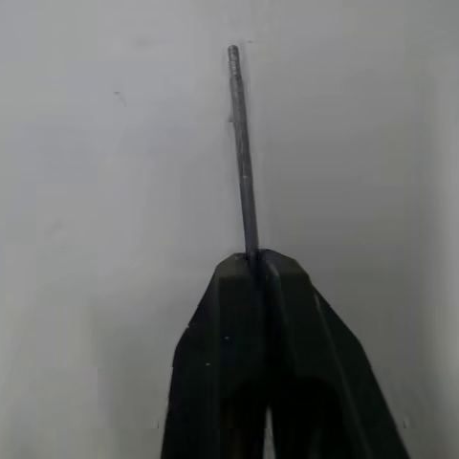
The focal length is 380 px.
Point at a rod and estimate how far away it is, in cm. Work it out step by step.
Pixel: (241, 143)
Edge pixels: (232, 45), (254, 268)
Size in pixels = √((254 − 232)² + (268 − 45)²) = 224 px
Real size ≈ 5.8 cm
Depth = focal length × real size / size in pixels = 380 × 5.8 / 224 = 9.8 cm
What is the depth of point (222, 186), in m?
0.102
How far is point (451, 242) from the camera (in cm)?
10.8
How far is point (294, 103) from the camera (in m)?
0.100
